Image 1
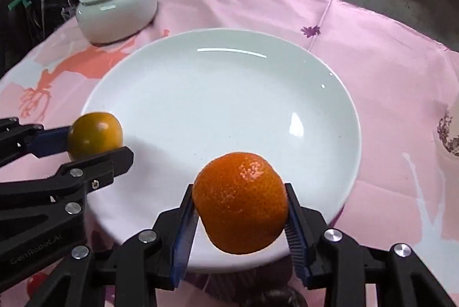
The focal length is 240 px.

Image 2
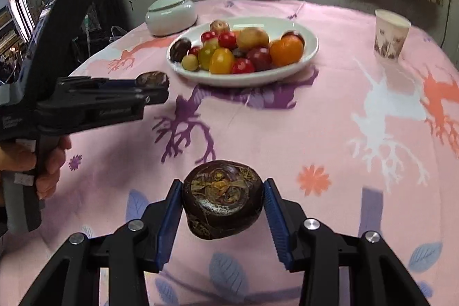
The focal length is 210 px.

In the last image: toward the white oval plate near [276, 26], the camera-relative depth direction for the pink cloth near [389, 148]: farther
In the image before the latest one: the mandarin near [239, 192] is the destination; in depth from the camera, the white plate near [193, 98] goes closer
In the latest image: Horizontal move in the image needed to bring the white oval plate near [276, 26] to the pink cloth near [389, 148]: right.
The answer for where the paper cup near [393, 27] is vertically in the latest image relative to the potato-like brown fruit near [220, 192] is up.
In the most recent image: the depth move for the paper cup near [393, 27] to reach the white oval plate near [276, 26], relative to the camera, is farther
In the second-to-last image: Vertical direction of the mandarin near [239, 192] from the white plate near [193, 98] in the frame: down
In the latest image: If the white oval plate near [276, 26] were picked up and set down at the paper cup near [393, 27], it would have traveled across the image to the right.
